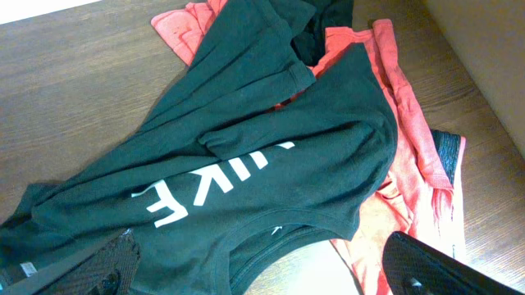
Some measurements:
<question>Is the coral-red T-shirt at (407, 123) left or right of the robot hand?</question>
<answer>right</answer>
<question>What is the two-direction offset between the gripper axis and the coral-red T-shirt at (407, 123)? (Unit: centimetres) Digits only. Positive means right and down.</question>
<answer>23.8, 7.4</answer>
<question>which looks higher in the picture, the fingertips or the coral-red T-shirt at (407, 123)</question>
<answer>the coral-red T-shirt at (407, 123)</answer>
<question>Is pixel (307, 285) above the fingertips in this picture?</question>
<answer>no</answer>
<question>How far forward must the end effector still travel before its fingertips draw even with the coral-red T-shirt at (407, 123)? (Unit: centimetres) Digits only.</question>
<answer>34.1</answer>
